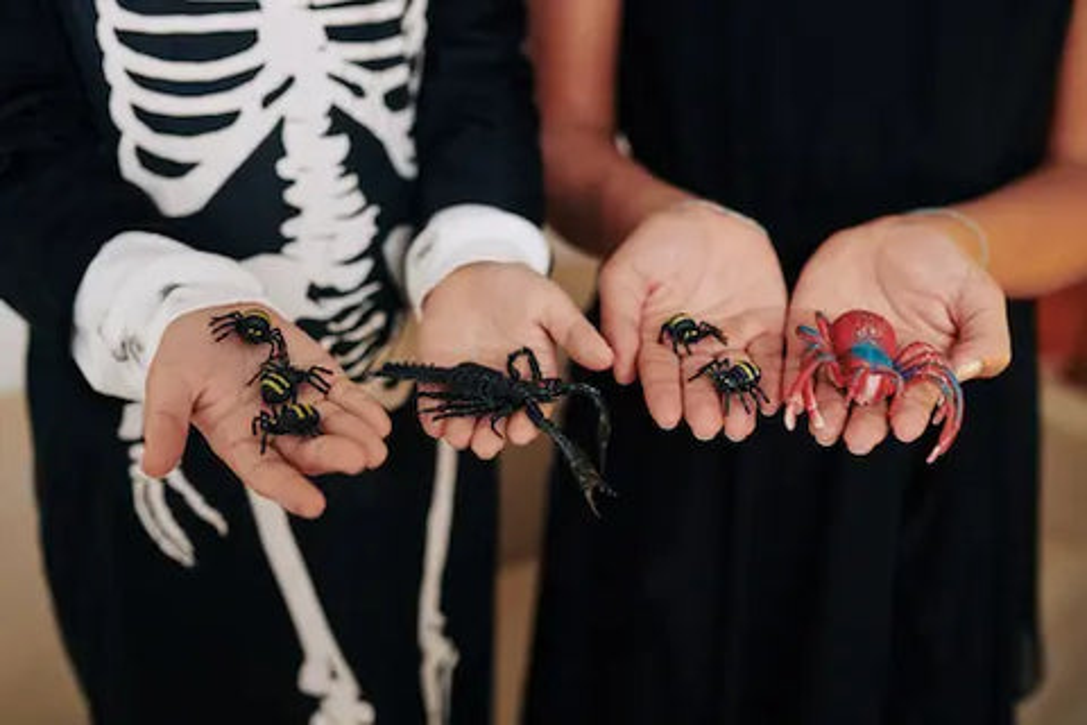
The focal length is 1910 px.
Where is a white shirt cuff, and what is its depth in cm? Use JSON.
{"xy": [146, 304], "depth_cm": 94.4}
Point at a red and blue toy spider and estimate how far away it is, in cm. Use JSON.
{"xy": [872, 370], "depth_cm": 96.1}
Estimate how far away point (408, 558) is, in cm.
115.5
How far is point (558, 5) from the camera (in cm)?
113.1
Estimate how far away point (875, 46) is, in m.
1.085
